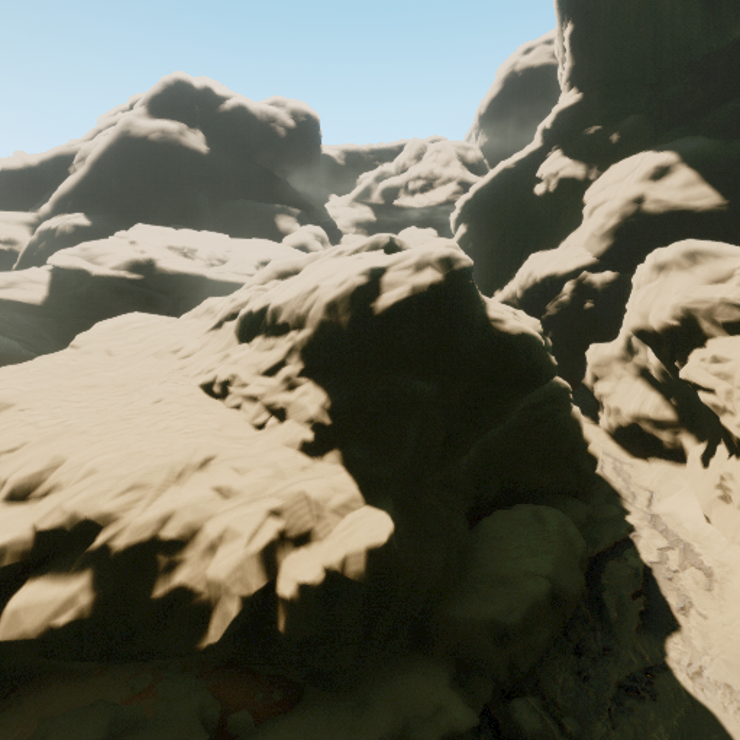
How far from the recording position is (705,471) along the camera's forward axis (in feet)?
62.8

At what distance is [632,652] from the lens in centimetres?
1294

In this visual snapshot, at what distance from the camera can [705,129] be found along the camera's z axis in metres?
32.9

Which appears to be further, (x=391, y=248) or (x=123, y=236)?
(x=123, y=236)

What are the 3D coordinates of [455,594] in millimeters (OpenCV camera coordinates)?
(2344, 6124, 12684)

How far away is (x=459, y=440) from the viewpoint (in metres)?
14.4

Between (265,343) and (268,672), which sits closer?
(268,672)

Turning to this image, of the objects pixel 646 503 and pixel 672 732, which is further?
pixel 646 503

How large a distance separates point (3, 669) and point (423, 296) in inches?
510

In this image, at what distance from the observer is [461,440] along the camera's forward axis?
47.5ft

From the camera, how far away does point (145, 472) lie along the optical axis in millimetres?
10652

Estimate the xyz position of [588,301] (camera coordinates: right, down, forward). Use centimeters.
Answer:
(1505, -470, 3159)

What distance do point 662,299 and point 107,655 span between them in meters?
24.3

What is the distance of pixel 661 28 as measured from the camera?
3609cm

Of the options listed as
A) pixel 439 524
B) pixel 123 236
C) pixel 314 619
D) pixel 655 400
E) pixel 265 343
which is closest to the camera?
pixel 314 619

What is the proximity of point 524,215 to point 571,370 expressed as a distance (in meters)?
15.0

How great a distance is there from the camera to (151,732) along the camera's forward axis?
9679mm

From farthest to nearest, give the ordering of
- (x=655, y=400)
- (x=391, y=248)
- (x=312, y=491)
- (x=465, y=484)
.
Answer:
(x=655, y=400) > (x=391, y=248) > (x=465, y=484) > (x=312, y=491)

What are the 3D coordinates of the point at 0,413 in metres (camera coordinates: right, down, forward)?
(-12.10, 1.41, 15.40)

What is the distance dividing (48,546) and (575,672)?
43.9 ft

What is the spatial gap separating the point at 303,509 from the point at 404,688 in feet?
16.2

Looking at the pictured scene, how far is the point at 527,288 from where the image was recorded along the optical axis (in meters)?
36.1

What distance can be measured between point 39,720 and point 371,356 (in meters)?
10.9
